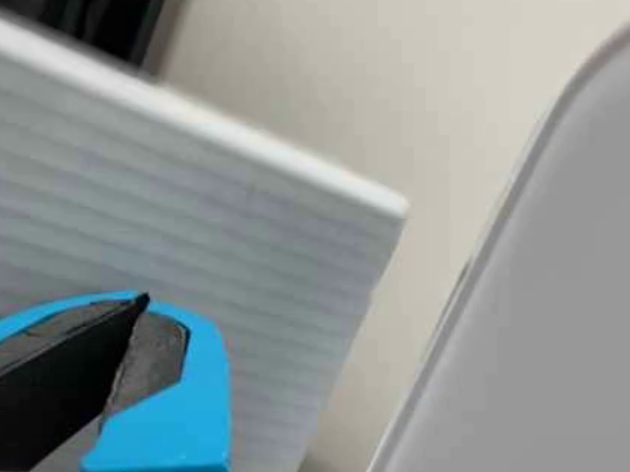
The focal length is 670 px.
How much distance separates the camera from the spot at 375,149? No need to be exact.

Approximately 0.54 metres.

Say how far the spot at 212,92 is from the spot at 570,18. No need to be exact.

Approximately 0.30 metres.

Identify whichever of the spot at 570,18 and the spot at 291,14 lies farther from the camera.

The spot at 291,14.

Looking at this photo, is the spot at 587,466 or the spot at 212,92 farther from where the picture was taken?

The spot at 212,92.

